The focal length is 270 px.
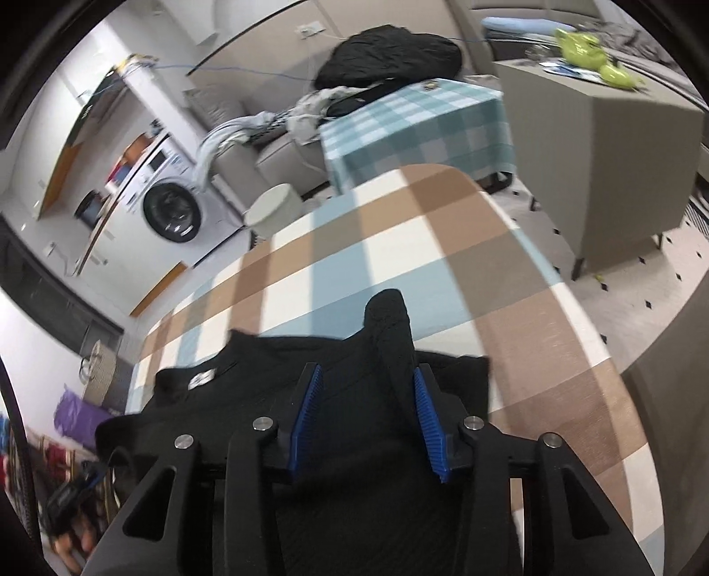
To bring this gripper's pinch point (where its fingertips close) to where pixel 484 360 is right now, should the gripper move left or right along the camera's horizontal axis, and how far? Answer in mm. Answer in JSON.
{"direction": "right", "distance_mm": 72}

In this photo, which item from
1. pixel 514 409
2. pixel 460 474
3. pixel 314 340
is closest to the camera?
pixel 460 474

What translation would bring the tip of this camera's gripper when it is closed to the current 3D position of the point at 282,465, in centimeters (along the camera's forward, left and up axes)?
(-6.6, 2.5, -0.8)

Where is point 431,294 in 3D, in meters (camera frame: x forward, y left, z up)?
(0.218, -0.052, 0.009)

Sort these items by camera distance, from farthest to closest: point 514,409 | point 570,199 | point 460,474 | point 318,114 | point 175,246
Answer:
1. point 175,246
2. point 318,114
3. point 570,199
4. point 514,409
5. point 460,474

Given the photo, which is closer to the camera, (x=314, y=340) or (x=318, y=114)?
(x=314, y=340)

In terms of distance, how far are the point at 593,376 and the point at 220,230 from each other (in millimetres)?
2079

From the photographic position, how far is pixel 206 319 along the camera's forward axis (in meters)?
0.361

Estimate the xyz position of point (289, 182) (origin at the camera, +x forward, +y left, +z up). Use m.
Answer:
(1.374, 0.435, 0.688)

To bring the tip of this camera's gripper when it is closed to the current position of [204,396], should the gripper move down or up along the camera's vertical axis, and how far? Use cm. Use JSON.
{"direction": "down", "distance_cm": 6.8}

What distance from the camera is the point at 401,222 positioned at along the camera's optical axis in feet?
0.922

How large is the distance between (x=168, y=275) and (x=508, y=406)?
2.567m

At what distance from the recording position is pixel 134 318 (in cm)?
218.8

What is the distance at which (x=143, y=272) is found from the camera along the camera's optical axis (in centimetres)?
181.0

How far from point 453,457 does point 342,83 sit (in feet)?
5.150

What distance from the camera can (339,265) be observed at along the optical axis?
11.26 inches

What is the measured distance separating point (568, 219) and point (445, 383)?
1.964 ft

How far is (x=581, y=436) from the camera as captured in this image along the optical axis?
0.372 ft

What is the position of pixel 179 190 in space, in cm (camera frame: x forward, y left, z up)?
(135.9, 123.2, 75.4)

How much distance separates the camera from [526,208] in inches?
31.45

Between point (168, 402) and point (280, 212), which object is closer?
point (168, 402)

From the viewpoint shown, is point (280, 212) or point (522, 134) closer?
point (522, 134)

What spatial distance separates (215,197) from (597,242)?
1.961 metres

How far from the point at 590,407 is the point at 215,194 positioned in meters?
1.958

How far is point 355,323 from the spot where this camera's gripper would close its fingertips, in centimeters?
11.0

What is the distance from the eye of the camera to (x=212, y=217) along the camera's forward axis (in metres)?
1.617

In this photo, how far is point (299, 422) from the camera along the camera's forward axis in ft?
0.270
